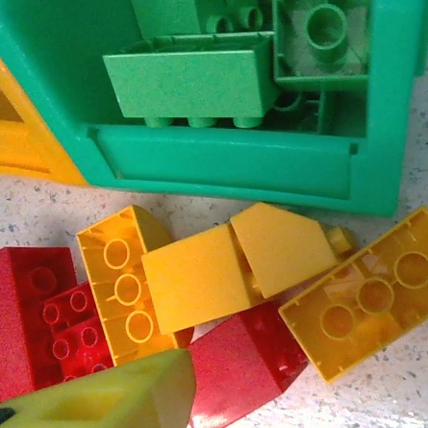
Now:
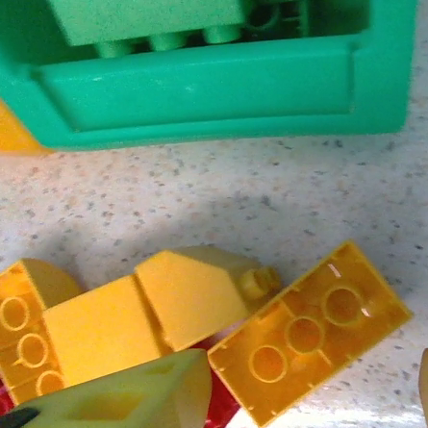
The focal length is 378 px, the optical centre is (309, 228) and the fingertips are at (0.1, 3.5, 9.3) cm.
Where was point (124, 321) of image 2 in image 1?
[219, 268]
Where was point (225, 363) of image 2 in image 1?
[297, 318]
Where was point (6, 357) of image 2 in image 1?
[102, 290]
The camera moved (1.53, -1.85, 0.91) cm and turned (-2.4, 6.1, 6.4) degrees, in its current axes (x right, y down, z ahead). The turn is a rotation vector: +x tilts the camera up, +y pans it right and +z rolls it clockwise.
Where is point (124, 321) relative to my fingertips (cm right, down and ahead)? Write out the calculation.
Same point in image 1: (219, 268)
Lens distortion: small
With the camera's turn undone = (219, 268) rotated by (2.4, -6.1, -6.4) degrees = (180, 265)
Disparity in x = 180 - 124 = 56 px
Pixels from centre = 180 - 309 = -129 px
Depth = (focal length * move right - pixels from centre * move ahead) / disparity = (378 * 1.53 - (-129) * 0.91) / 56 = (578.34 - (-117.39)) / 56 = 695.73 / 56 = 12.4 cm
Right of the camera = (x - centre x) * depth / focal length = (124 - 309) * 12.4 / 378 = -6.1 cm
Down from the camera = (y - centre y) * depth / focal length = (321 - 228) * 12.4 / 378 = 3.1 cm
Offset = (right, down, depth) - fingertips = (-6.1, 3.1, 12.4) - (0.1, 3.5, 9.3) = (-6.2, -0.4, 3.1) cm
If I closed now, would that point be between the fingertips? no
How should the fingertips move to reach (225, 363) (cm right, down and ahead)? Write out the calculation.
Same point in image 1: (297, 318)
Lens distortion: small
With the camera's turn undone = (297, 318) rotated by (2.4, -6.1, -6.4) degrees = (266, 305)
Disparity in y = 305 - 363 = -58 px
Pixels from centre = 305 - 228 = 77 px
Depth = (focal length * move down - pixels from centre * move ahead) / disparity = (378 * (-1.85) - 77 * 0.91) / (-58) = (-699.3 - 70.07) / (-58) = -769.37 / (-58) = 13.3 cm
Right of the camera = (x - centre x) * depth / focal length = (225 - 309) * 13.3 / 378 = -3.0 cm
Down from the camera = (y - centre y) * depth / focal length = (363 - 228) * 13.3 / 378 = 4.8 cm
Offset = (right, down, depth) - fingertips = (-3.0, 4.8, 13.3) - (0.1, 3.5, 9.3) = (-3.1, 1.3, 4.0) cm
If I closed now, would that point be between the fingertips? no
